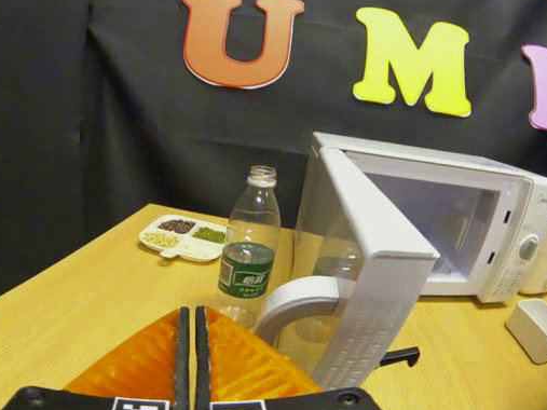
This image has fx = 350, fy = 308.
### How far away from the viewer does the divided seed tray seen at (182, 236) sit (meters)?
0.559 meters

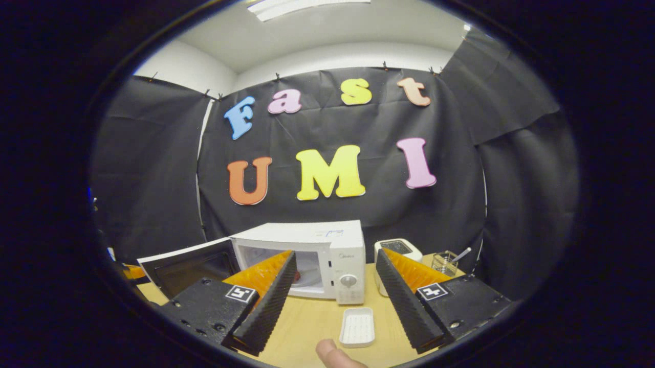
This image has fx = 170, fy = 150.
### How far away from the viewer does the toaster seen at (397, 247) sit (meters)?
0.491 meters

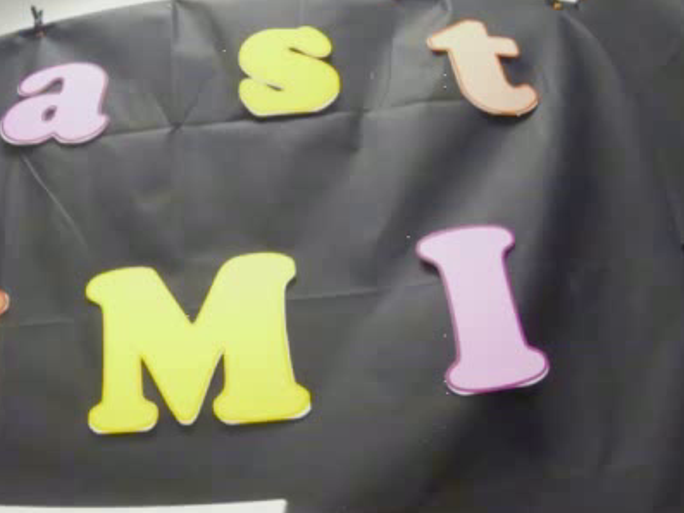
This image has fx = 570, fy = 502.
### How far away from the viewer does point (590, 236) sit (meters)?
0.932 meters

